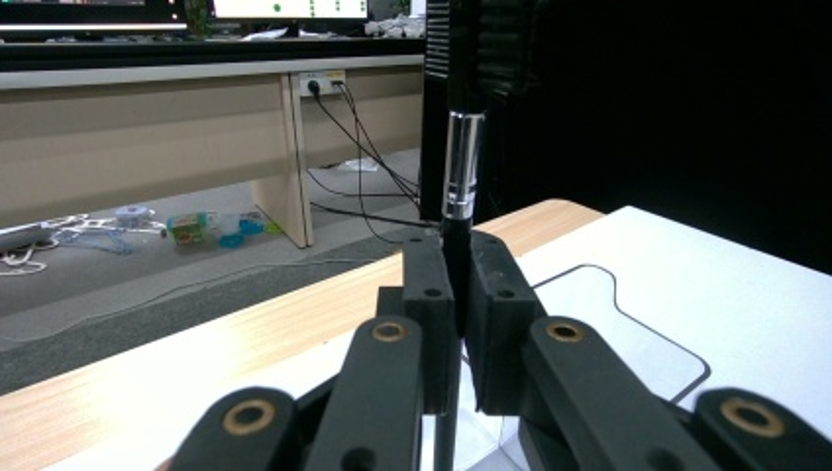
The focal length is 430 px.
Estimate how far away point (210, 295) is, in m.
1.385
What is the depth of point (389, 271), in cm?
42.3
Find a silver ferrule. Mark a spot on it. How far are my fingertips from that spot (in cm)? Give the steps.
Where the fingertips would meet: at (452, 264), depth ≈ 11.4 cm
Silver ferrule: at (466, 124), depth ≈ 8.7 cm
Forward = object depth − fingertip depth = 8.7 − 11.4 = -2.7 cm
Right of the fingertips ≈ 0.1 cm
Down from the fingertips ≈ -3.0 cm
Total distance = √(forward² + right² + down²) = √((-2.7)² + 0.1² + (-3.0)²) = 4.0 cm
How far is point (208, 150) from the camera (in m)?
1.289
